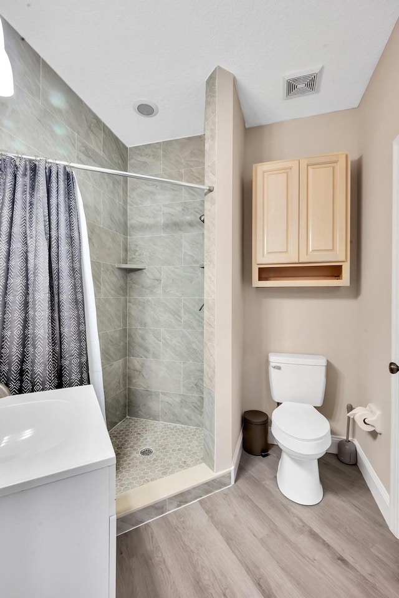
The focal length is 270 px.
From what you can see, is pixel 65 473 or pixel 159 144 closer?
pixel 65 473

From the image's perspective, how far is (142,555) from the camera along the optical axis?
1276 mm

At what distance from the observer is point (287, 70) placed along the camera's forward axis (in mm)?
1678

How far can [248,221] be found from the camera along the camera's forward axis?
224cm

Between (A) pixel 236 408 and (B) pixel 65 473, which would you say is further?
(A) pixel 236 408

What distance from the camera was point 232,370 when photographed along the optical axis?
1.76m

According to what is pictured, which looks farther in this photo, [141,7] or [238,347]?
[238,347]

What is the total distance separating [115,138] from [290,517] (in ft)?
10.1

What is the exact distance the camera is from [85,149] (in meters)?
2.04

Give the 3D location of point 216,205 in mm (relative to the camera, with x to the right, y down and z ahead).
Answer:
(107, -580, 1669)

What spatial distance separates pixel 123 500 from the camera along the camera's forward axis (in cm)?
148

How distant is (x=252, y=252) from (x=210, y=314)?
2.27 ft

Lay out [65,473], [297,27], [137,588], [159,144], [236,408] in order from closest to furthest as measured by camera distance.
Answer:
[65,473] < [137,588] < [297,27] < [236,408] < [159,144]

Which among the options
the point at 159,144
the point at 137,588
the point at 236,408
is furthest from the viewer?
the point at 159,144

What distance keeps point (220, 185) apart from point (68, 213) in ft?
2.95

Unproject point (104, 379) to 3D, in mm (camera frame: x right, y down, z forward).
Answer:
(-804, 677, 2266)

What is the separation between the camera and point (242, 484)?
5.71 feet

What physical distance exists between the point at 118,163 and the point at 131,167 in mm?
174

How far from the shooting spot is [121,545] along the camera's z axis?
132 centimetres

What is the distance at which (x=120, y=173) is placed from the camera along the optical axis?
1.52 metres

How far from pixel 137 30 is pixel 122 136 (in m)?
1.05

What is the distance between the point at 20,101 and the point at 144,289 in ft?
5.05

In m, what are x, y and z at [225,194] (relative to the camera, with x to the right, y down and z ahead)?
(0.17, -0.66, 1.69)
